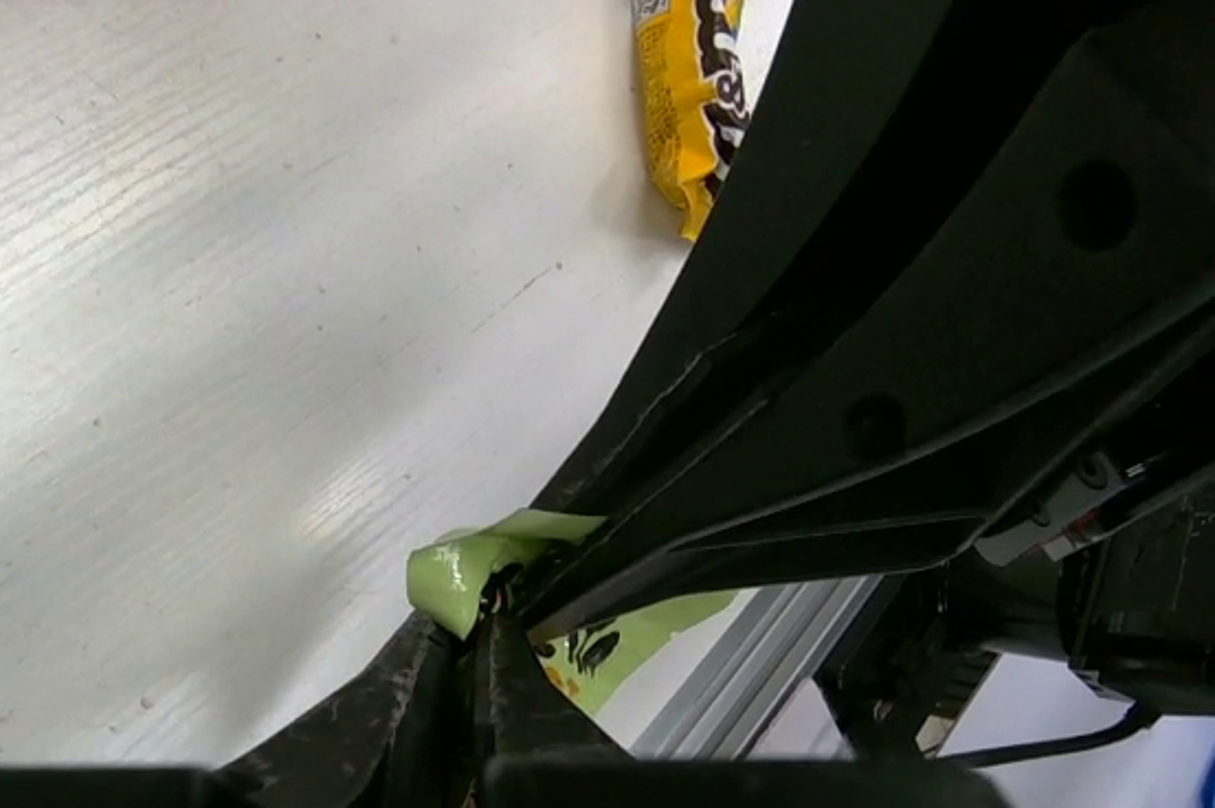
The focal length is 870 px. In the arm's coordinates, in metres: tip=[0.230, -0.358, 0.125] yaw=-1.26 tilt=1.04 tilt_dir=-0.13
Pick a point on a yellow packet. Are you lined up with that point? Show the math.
Yellow packet: at (686, 36)
Spot straight below the gripper: (255, 596)
Error right in the image ≈ 0.127 m
Error up in the image ≈ 0.178 m
Image right, in the arm's axes = (cos(yaw), sin(yaw)) = (cos(-1.26), sin(-1.26)) = (0.306, -0.952)
Image up, in the arm's axes = (-sin(yaw), cos(yaw)) = (0.952, 0.306)
Move = error right · image right + error up · image up = 0.127 · (0.306, -0.952) + 0.178 · (0.952, 0.306) = (0.208, -0.066) m
Goal = tip + move = (0.230, -0.358) + (0.208, -0.066) = (0.438, -0.424) m
Length of the move = √(0.208² + (-0.066)²) = 0.218 m
Lined up (within 0.02 m)? 0.218 ≥ 0.02, so no
